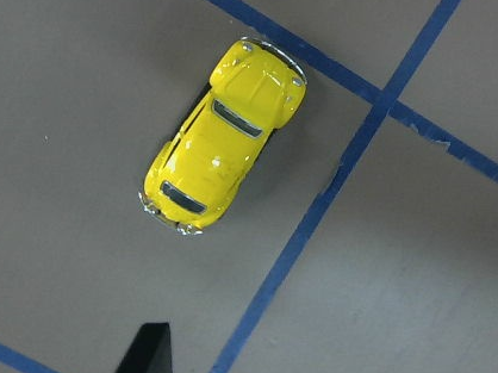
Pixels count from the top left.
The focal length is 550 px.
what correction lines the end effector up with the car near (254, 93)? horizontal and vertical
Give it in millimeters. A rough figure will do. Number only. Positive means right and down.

-32, -67

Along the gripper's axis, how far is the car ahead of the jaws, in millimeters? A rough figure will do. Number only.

121

